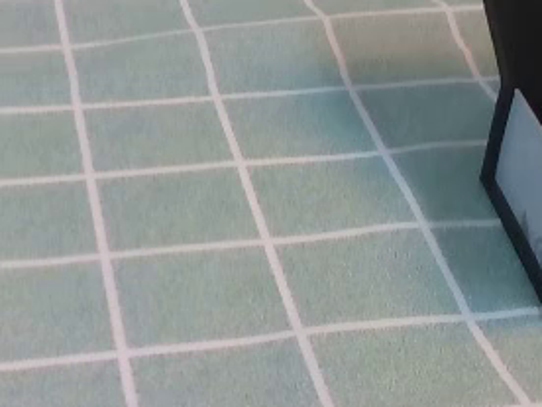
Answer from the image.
(1) Estimate the distance between the camera and the spot at pixel (136, 205). Answer in cm. Tell me briefly.
Solution: Around 36.5 cm.
(2) Range to the spot at pixel (275, 268)? Answer in cm. Tell me briefly.
Solution: It's 34.4 cm away.
(3) How much distance separates the camera from the spot at pixel (425, 124)? Answer in cm. Tell me briefly.
Solution: It's about 41.1 cm away.
